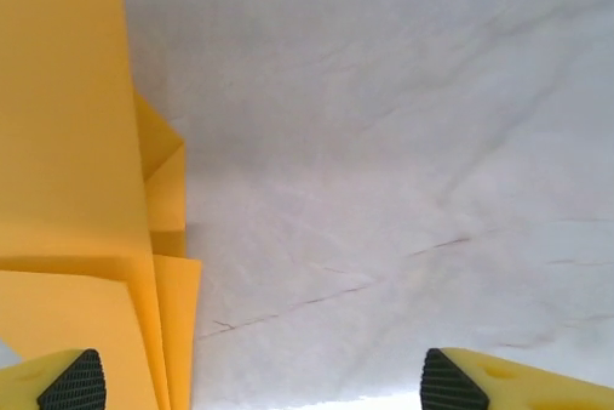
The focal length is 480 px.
Need to align with the paper plane located at column 35, row 143: what's my horizontal and vertical correction? (Unit: centimeters) Roughly is fine.

left 7 and up 2

Does the TCP fall short of the paper plane located at column 35, row 143 after 5 cm along its heading? (yes/no)

yes

